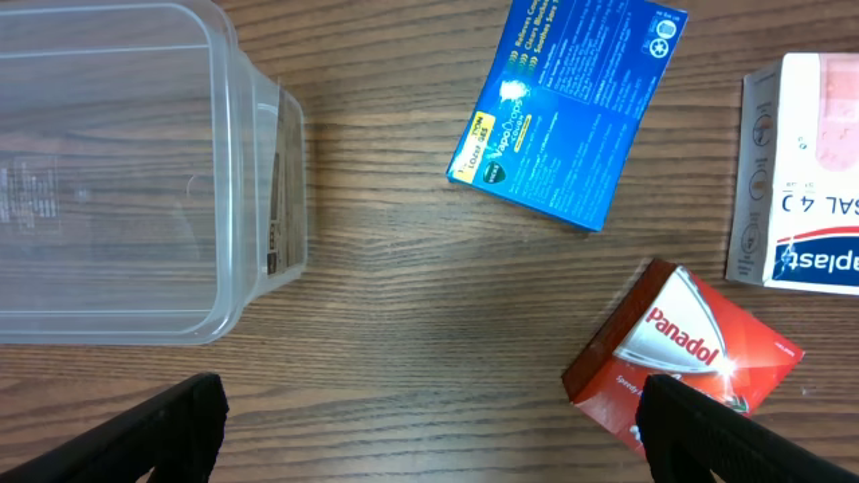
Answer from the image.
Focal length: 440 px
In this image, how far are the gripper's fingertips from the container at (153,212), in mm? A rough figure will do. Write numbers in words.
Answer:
two hundred fifty-three millimetres
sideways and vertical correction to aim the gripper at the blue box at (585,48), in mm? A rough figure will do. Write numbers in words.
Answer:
seventy-seven millimetres right; sixty-eight millimetres up
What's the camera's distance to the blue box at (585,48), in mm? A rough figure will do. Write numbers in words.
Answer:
two hundred ten millimetres
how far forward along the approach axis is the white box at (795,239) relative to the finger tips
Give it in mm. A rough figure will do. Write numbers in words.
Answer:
one hundred six millimetres
